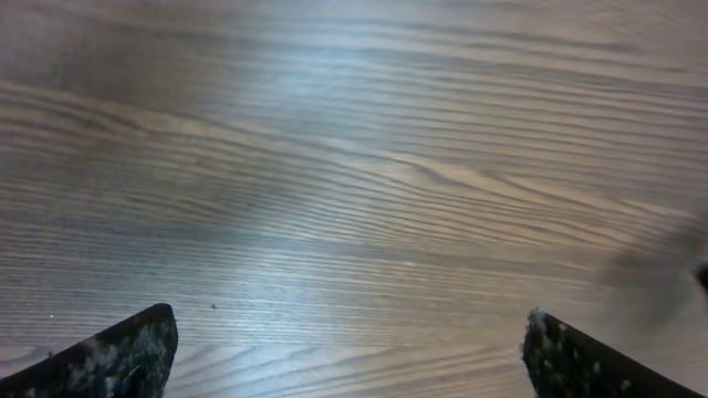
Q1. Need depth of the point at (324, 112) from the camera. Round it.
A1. 0.23 m

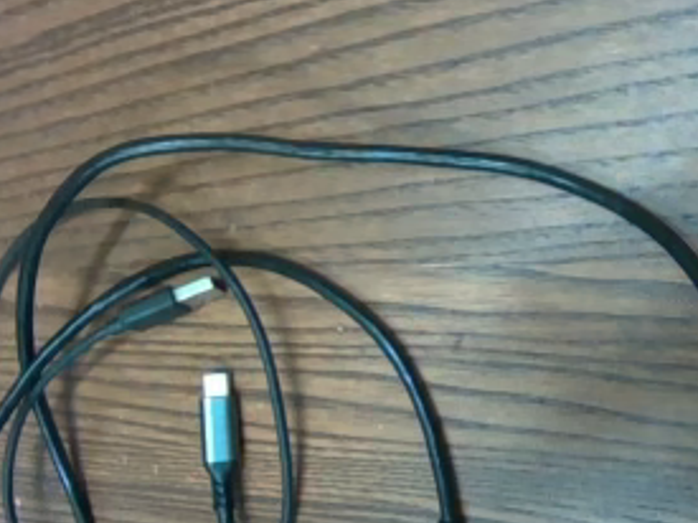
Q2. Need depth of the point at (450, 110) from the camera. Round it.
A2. 0.23 m

